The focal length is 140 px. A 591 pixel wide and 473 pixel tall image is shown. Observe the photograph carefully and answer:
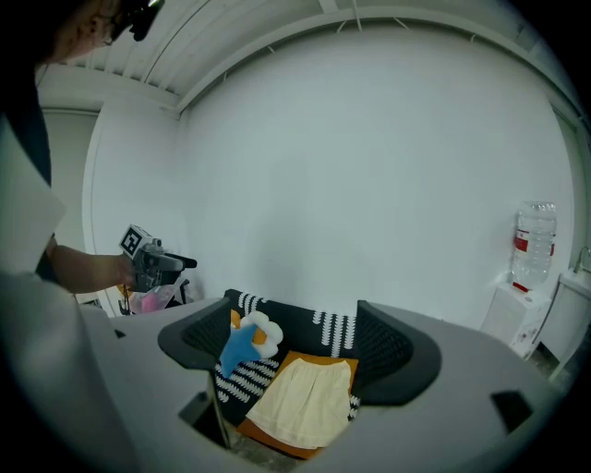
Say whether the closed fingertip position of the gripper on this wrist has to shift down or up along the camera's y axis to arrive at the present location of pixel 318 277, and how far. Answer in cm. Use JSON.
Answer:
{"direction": "down", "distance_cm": 18.9}

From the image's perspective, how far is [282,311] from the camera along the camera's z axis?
0.792m

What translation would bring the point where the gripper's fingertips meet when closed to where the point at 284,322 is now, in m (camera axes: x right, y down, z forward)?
(-0.050, 0.490, 0.657)

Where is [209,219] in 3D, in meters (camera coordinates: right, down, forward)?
(-0.743, -0.122, 1.110)

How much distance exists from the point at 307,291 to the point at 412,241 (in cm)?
60.1

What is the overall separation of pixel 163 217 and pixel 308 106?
5.487 ft

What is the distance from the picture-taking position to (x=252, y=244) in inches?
36.01

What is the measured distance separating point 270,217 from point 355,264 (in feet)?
1.794

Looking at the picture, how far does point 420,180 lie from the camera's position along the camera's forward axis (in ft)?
1.612

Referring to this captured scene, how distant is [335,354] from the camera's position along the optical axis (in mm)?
612

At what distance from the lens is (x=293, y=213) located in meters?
0.772

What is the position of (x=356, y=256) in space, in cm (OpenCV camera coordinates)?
(30.6, 11.3, 64.7)

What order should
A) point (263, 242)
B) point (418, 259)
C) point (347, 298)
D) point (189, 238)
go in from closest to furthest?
point (418, 259), point (347, 298), point (263, 242), point (189, 238)

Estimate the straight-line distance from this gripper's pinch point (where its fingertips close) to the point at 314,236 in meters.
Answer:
0.637

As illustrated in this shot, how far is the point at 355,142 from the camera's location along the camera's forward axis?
59.9 cm

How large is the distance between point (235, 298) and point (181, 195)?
1.332 metres

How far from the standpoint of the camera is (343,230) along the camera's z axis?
2.191 feet

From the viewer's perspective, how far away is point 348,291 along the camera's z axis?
674 millimetres

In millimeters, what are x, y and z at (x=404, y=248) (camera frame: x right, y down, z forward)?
(509, 68, 552)

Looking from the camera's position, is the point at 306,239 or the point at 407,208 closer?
the point at 407,208

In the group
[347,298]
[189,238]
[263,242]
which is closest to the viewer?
[347,298]

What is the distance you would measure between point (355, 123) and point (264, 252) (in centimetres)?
91.2

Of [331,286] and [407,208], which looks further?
[331,286]

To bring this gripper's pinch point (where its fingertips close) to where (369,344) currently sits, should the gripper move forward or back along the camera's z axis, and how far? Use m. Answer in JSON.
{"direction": "back", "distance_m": 0.048}

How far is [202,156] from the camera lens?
1124 millimetres

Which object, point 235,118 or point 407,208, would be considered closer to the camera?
point 407,208

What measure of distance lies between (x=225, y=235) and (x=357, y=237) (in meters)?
0.925
